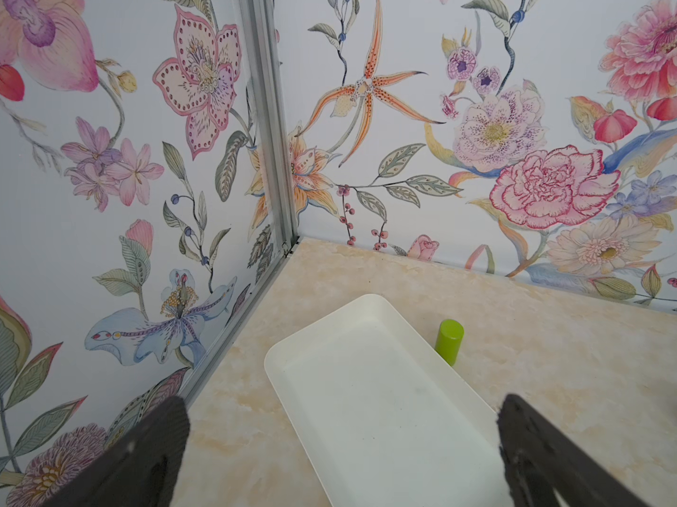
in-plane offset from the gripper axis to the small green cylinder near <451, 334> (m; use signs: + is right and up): 0.133, -0.196
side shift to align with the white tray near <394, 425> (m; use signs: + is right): 0.058
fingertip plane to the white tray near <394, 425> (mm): 173
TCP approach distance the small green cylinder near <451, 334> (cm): 23.9
